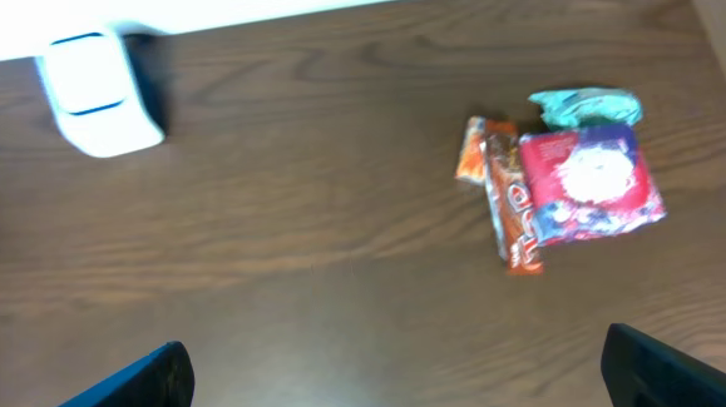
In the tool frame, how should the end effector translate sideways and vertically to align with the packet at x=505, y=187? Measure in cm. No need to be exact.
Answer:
13 centimeters to the right / 9 centimeters down
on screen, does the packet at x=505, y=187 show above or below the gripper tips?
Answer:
above
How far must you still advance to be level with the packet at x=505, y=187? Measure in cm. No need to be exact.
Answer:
36 centimeters
